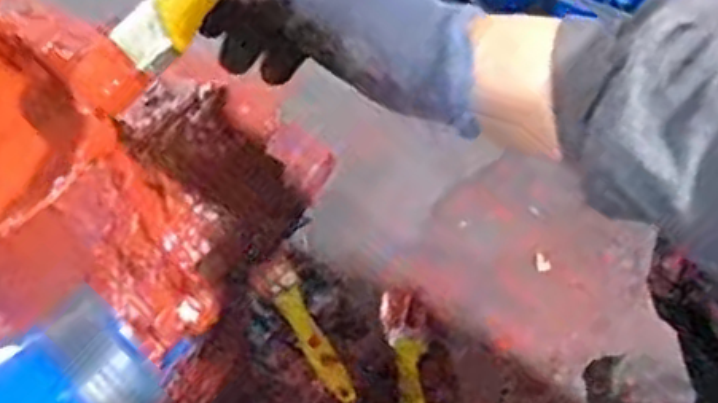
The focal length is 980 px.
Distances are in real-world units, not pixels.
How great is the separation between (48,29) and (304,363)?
1.085 feet

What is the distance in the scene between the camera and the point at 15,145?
503 millimetres

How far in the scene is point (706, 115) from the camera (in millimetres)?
389

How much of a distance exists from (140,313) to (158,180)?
0.073 m

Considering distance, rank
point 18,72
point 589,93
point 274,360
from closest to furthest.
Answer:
point 589,93 → point 18,72 → point 274,360

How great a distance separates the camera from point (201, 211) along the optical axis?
53.9 cm

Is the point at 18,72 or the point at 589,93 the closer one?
the point at 589,93

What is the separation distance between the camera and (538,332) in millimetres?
907

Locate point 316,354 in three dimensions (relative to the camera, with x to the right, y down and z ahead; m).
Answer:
(-0.035, 0.121, 0.776)

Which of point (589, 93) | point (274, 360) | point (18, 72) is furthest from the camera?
point (274, 360)

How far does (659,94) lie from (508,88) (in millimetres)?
58

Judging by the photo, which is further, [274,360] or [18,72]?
[274,360]

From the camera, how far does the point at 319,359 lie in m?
0.773

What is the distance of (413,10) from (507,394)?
49.1 centimetres

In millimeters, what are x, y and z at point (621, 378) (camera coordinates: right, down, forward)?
(216, 147, 847)

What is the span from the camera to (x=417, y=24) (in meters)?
0.424

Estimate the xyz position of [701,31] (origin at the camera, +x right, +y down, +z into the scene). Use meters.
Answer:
(0.134, -0.067, 0.403)

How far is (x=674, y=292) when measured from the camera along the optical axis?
1.725ft

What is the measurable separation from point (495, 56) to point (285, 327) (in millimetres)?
429

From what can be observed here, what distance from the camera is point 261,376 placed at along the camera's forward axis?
2.527ft

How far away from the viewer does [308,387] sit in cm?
77.9

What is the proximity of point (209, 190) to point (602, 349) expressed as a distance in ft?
1.584
